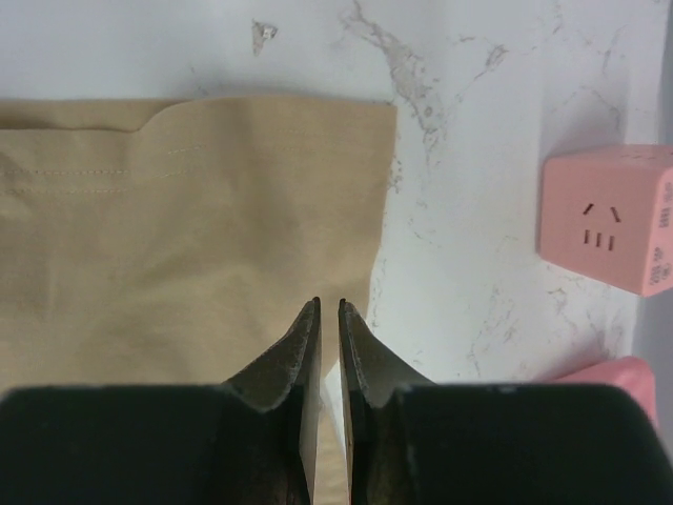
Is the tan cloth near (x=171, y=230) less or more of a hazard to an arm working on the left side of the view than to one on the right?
more
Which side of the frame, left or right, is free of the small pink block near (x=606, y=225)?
left
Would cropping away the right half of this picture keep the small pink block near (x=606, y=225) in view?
no
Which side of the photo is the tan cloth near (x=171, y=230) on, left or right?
left
